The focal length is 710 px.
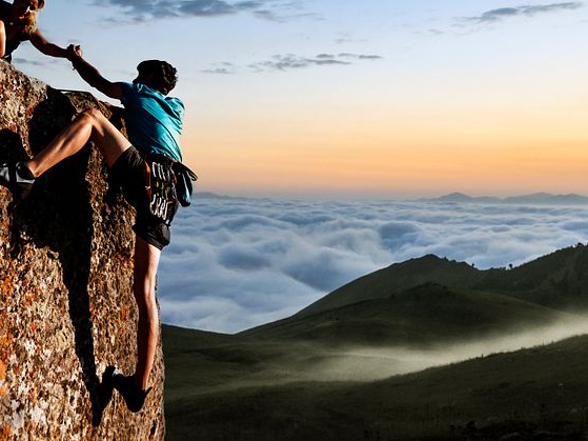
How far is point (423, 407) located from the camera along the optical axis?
66.0ft

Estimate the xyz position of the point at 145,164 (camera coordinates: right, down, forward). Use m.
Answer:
(-1.31, -0.49, 6.33)

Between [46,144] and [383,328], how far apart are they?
145 ft

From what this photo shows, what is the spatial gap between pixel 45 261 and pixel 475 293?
179ft

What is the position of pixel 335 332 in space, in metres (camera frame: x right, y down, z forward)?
(2.82, 7.67, 48.93)

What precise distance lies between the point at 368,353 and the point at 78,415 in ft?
123

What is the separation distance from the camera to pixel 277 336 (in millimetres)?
54421

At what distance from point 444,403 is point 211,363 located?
20886 mm

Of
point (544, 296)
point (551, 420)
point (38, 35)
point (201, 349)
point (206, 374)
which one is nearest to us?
point (38, 35)

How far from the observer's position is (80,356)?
620cm

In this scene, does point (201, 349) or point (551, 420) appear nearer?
point (551, 420)

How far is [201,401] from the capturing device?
24.2 m

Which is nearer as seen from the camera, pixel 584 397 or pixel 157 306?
pixel 157 306

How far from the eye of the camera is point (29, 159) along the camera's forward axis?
588 centimetres

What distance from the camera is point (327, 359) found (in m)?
38.7

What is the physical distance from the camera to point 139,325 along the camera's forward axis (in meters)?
6.49

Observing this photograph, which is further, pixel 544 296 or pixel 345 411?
pixel 544 296

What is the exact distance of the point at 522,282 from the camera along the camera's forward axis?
70994 mm

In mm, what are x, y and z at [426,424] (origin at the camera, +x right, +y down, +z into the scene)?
(3228, 4970, 17257)

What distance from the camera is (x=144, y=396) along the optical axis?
6.57 m

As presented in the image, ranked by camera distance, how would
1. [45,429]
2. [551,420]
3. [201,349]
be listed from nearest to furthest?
[45,429]
[551,420]
[201,349]

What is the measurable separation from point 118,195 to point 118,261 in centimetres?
64

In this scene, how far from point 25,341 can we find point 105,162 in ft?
6.24
